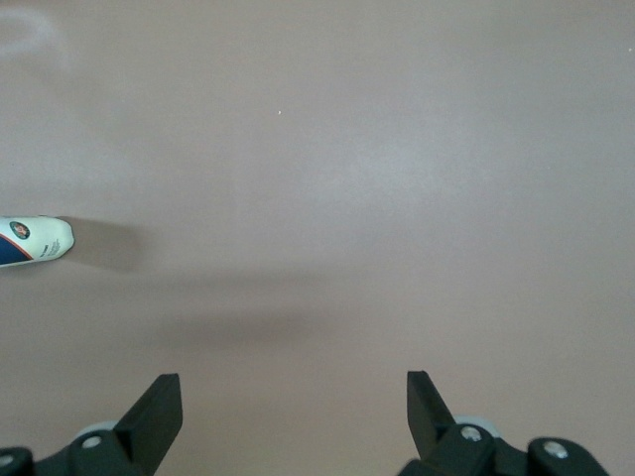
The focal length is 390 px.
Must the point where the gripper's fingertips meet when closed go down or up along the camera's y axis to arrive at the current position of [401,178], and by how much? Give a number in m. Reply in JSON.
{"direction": "up", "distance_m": 0.160}

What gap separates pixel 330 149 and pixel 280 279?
0.23 metres

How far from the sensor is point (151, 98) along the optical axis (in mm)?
635

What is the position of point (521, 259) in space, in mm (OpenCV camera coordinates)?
(338, 33, 641)

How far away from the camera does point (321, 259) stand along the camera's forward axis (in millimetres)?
648

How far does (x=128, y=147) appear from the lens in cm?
64.2

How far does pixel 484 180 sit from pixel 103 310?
686 millimetres

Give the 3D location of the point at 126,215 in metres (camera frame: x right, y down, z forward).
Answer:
(-0.329, -0.041, 0.650)

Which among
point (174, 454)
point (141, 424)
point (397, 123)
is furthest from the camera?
point (174, 454)

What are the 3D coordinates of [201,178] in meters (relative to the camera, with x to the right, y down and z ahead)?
(-0.198, -0.102, 0.643)

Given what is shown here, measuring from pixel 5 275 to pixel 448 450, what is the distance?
0.81 m

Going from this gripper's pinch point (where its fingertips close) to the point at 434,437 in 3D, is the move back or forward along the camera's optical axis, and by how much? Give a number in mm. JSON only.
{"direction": "back", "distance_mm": 47}

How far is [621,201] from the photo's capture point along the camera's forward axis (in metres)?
0.63

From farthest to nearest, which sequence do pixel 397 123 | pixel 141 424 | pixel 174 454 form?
pixel 174 454 > pixel 397 123 > pixel 141 424

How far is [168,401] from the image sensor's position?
141mm

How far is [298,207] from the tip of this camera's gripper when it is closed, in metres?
0.49

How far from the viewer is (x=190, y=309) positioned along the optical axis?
2.162 ft

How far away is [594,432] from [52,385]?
953 mm

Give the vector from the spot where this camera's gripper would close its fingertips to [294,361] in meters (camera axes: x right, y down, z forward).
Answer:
(-0.034, 0.151, 0.498)

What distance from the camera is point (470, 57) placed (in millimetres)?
620

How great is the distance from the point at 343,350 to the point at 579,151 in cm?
51.3

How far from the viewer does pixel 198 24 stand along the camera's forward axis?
24.63 inches

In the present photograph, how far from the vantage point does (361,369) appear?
66.0 centimetres

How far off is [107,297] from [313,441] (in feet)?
1.44

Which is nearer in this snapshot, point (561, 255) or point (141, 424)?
point (141, 424)

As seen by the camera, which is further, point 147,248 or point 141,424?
point 147,248
